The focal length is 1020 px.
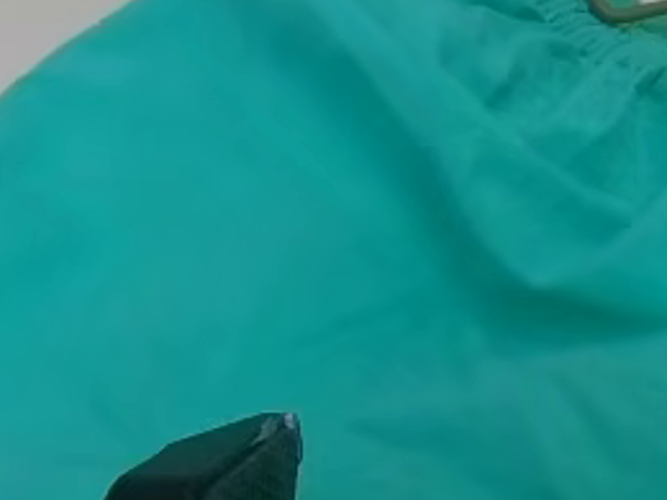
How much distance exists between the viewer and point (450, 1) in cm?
23.9

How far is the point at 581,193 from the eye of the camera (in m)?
0.209

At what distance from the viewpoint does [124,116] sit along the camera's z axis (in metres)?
0.253

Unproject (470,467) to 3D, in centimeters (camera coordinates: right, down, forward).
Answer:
(2.3, 3.7, 16.7)

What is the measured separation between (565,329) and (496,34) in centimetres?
8.0

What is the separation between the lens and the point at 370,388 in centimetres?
19.0

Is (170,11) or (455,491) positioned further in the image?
(170,11)

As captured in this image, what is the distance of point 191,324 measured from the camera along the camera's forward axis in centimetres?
21.0

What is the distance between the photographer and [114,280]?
221mm

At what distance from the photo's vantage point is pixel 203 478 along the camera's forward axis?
0.082m

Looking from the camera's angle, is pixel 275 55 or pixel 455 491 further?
pixel 275 55

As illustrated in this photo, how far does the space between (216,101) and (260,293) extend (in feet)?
0.189

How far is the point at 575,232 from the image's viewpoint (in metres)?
0.203

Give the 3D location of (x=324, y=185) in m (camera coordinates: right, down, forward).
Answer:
(-0.001, -0.014, 0.226)

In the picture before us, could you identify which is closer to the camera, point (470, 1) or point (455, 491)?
point (455, 491)

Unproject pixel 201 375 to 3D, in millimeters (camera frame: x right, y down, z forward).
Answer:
(-25, 25, 201)

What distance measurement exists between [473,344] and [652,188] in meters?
0.055

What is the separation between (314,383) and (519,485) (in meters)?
0.050

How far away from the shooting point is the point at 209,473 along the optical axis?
3.29 inches

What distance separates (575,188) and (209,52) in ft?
0.320

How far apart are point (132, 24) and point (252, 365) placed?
10.9 cm
